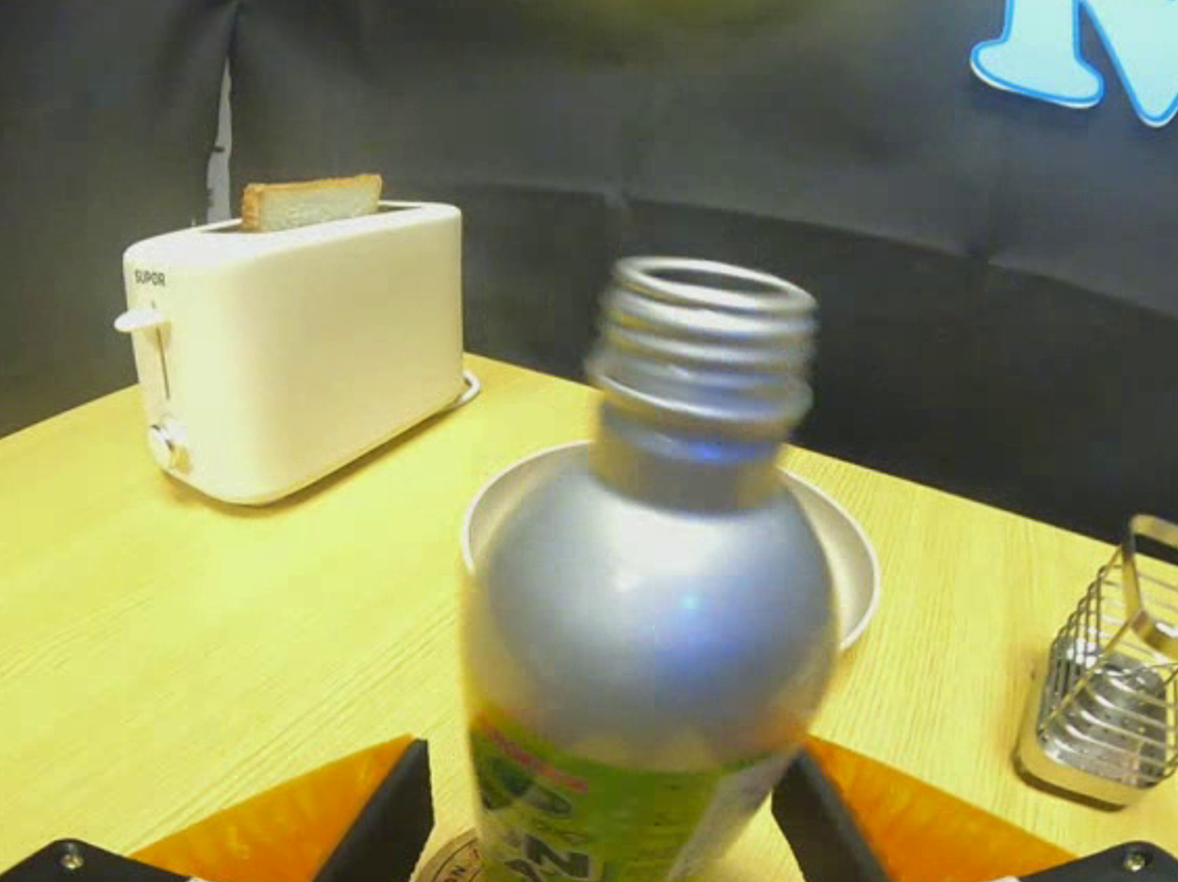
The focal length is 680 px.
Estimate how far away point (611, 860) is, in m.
0.104
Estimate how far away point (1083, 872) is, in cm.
6.4
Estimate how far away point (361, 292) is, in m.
0.389
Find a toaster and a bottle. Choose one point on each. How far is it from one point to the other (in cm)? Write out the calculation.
Toaster: pixel (297, 330), depth ≈ 35.0 cm
Bottle: pixel (647, 601), depth ≈ 8.2 cm
Difference in the image plane ≈ 21.5 cm
Depth difference = 35.0 − 8.2 = 26.8 cm
Total distance = √(difference in the image plane² + depth difference²) = √(21.5² + 26.8²) = 34.4 cm
